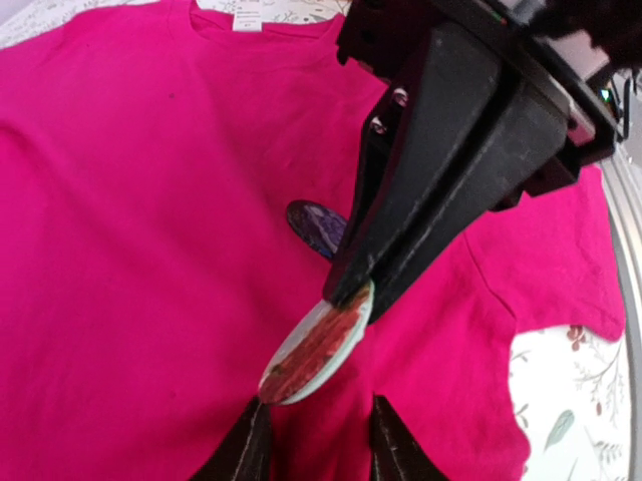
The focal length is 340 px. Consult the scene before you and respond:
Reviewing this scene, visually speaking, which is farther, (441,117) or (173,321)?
(173,321)

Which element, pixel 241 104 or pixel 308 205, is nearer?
pixel 308 205

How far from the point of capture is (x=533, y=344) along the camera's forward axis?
0.152 meters

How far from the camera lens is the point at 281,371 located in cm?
8.6

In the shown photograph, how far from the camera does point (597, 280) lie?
17.5 centimetres

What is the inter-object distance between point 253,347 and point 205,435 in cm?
4.2

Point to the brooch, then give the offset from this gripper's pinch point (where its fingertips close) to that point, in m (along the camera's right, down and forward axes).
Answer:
[316, 346], offset (-0.001, -0.025, -0.013)

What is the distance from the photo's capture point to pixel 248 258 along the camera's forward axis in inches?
5.93

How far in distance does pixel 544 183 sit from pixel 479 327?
0.076 m

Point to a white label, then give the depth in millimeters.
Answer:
(248, 15), 275 millimeters

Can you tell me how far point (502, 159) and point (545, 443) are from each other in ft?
0.494

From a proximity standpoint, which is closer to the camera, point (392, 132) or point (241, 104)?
point (392, 132)

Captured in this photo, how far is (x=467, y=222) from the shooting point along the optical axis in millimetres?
79

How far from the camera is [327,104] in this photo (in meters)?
0.207

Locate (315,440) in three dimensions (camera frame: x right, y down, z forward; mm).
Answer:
(-1, 73, 107)

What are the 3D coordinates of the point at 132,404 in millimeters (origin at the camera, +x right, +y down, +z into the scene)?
(-75, 68, 113)

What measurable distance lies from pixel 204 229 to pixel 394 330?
0.098 m

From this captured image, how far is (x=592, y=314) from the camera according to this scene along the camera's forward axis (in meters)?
0.163

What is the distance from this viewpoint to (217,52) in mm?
227
